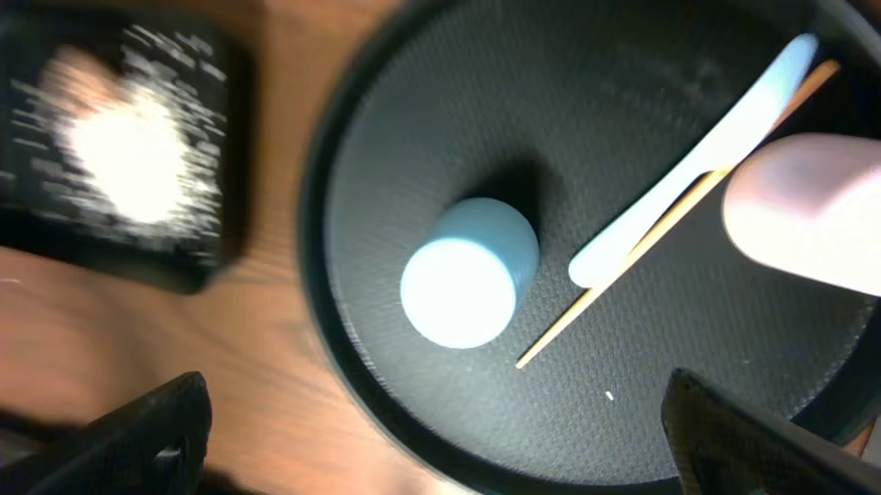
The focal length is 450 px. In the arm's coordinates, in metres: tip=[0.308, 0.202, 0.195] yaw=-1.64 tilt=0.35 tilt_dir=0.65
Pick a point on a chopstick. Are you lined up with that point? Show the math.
Chopstick: pixel (828, 69)
Where the gripper would land: (493, 285)
Offset right in the picture: about 0.158 m
Offset up in the picture: about 0.101 m
Picture right, in the arm's axes = (cos(yaw), sin(yaw)) = (cos(-1.64), sin(-1.64)) = (-0.069, -0.998)
Picture up, in the arm's axes = (-sin(yaw), cos(yaw)) = (0.998, -0.069)
Move = offset right * picture right + offset up * picture up = 0.158 * (-0.069, -0.998) + 0.101 * (0.998, -0.069) = (0.090, -0.165) m
Goal = tip + move = (0.308, 0.202) + (0.090, -0.165) = (0.398, 0.037) m
Distance to move = sqrt(0.090^2 + (-0.165)^2) = 0.188 m
Lined up (within 0.02 m)? 0.188 >= 0.02, so no
